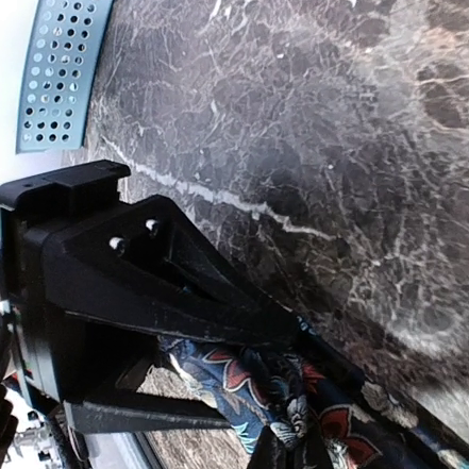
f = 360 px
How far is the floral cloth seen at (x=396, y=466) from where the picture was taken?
Approx. 8 centimetres

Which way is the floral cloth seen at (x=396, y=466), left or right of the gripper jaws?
Right

